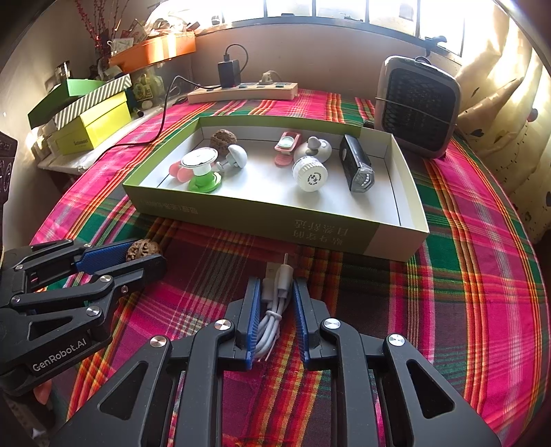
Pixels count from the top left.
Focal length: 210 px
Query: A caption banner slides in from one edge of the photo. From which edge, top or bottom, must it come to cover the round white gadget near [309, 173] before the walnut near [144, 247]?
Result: Top
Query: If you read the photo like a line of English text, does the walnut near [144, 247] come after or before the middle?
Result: Before
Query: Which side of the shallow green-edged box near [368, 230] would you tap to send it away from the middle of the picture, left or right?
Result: Left
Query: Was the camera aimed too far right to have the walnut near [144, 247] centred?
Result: Yes
